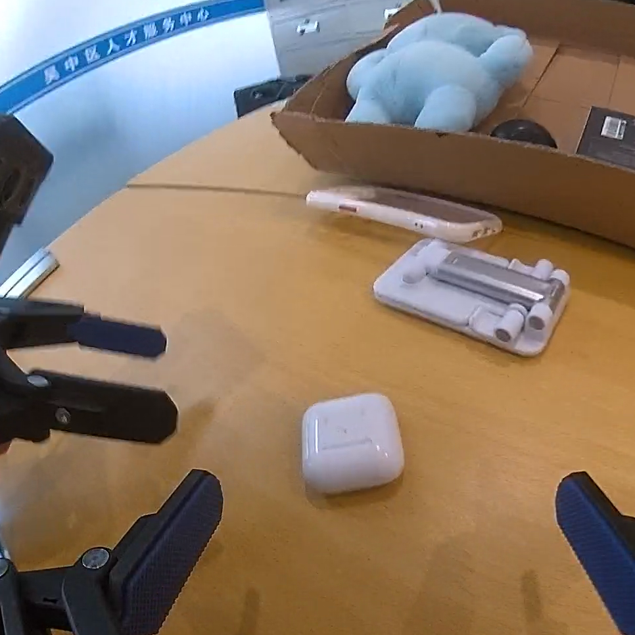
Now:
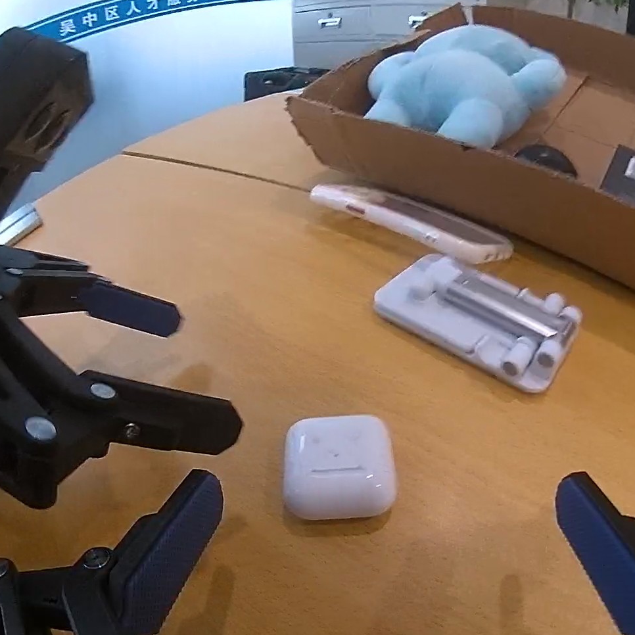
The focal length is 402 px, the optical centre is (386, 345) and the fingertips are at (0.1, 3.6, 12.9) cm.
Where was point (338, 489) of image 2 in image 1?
[349, 462]
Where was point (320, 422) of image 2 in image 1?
[330, 405]
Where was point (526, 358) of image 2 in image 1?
[518, 323]
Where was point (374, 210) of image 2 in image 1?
[364, 206]
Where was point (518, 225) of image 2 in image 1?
[503, 200]
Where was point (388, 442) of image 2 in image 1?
[393, 415]
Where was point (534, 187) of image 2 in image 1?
[510, 161]
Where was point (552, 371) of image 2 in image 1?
[546, 332]
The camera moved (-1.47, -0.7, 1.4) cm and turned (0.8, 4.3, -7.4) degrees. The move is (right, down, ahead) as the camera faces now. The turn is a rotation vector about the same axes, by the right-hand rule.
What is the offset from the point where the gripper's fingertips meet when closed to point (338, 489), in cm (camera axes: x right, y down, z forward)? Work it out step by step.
In image 1: (349, 462)
Lens distortion: small
Corrected for the turn = (349, 462) rotated by (-0.8, -4.3, 7.4) degrees = (303, 462)
Disparity in x = 303 - 338 = -35 px
Pixels from centre = 303 - 386 = -83 px
Depth = (focal length * move right - pixels from centre * move ahead) / disparity = (402 * (-1.47) - (-83) * 1.4) / (-35) = (-590.94 - (-116.2)) / (-35) = -474.74 / (-35) = 13.6 cm
Right of the camera ≈ -1.7 cm
Down from the camera ≈ 5.1 cm
Offset = (right, down, depth) - fingertips = (-1.7, 5.1, 13.6) - (0.1, 3.6, 12.9) = (-1.8, 1.5, 0.7) cm
Between the fingers? maybe
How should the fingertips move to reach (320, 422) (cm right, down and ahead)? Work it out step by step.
In image 1: (330, 405)
Lens distortion: small
Corrected for the turn = (330, 405) rotated by (-0.8, -4.3, 7.4) degrees = (291, 402)
Disparity in x = 291 - 320 = -29 px
Pixels from centre = 291 - 386 = -95 px
Depth = (focal length * move right - pixels from centre * move ahead) / disparity = (402 * (-1.47) - (-95) * 1.4) / (-29) = (-590.94 - (-133)) / (-29) = -457.94 / (-29) = 15.8 cm
Right of the camera = (x - centre x) * depth / focal length = (320 - 386) * 15.8 / 402 = -2.6 cm
Down from the camera = (y - centre y) * depth / focal length = (422 - 345) * 15.8 / 402 = 3.0 cm
Offset = (right, down, depth) - fingertips = (-2.6, 3.0, 15.8) - (0.1, 3.6, 12.9) = (-2.7, -0.6, 2.9) cm
Between the fingers? no
